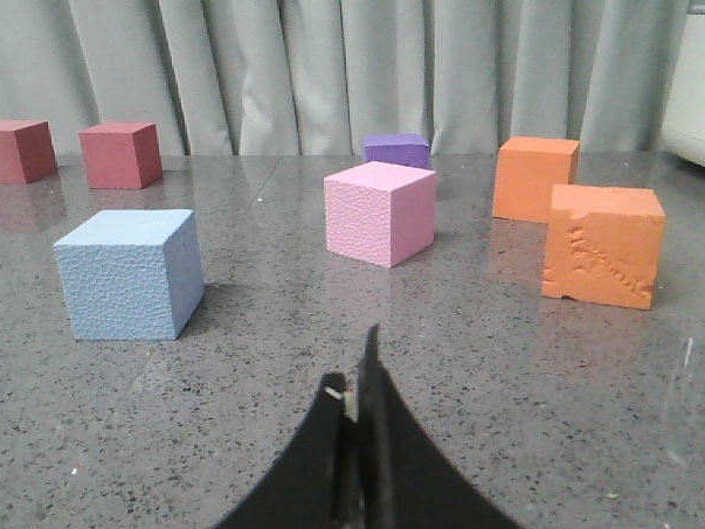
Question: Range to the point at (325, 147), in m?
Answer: Looks like 0.752 meters.

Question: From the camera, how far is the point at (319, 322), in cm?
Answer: Roughly 34.6 centimeters from the viewpoint.

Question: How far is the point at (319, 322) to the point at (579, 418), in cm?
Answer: I get 15.1 centimeters.

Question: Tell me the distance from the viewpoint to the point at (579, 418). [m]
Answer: Roughly 0.263 meters.

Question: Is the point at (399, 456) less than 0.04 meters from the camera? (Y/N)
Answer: N

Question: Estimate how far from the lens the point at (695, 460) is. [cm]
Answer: Its depth is about 23.8 centimeters.

